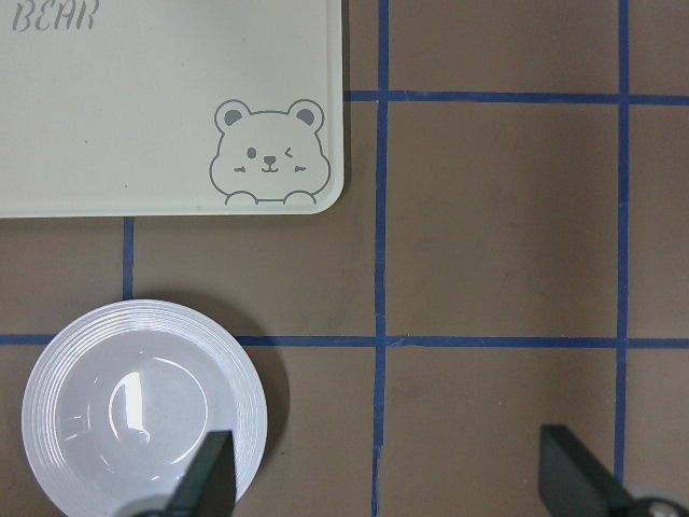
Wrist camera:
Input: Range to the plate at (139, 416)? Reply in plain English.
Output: Relative to the camera, the plate at (139, 416) sits at a depth of 48.4 cm.
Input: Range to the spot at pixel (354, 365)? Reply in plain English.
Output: Relative to the camera, the spot at pixel (354, 365) sits at a depth of 49.2 cm.
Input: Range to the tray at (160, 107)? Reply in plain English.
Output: Relative to the camera, the tray at (160, 107) sits at a depth of 48.3 cm.
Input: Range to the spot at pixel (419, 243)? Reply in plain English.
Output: Relative to the camera, the spot at pixel (419, 243) sits at a depth of 49.1 cm.
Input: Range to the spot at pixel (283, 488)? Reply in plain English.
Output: Relative to the camera, the spot at pixel (283, 488) sits at a depth of 49.3 cm.
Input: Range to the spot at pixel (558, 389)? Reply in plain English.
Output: Relative to the camera, the spot at pixel (558, 389) sits at a depth of 49.4 cm.
